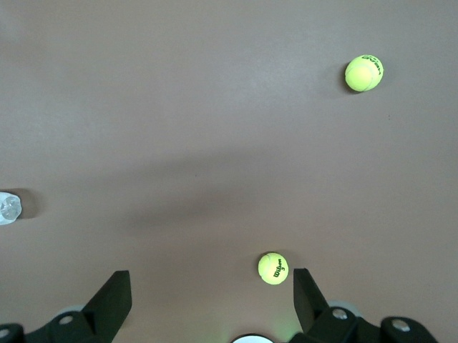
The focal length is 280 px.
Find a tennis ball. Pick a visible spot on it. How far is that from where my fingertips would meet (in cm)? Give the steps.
Where the fingertips would meet: pixel (212, 273), depth ~ 16.4 cm
Tennis ball: pixel (365, 71), depth ~ 51.0 cm
Forward = object depth - fingertip depth = 51.0 - 16.4 = 34.6 cm
Right of the fingertips ~ 26.0 cm
Down from the fingertips ~ -24.8 cm
Straight-line distance = sqrt(forward**2 + right**2 + down**2) = sqrt(34.6**2 + 26.0**2 + (-24.8)**2) = 49.9 cm
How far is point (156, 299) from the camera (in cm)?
70.4
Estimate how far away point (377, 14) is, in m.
0.538
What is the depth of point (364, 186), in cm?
61.6
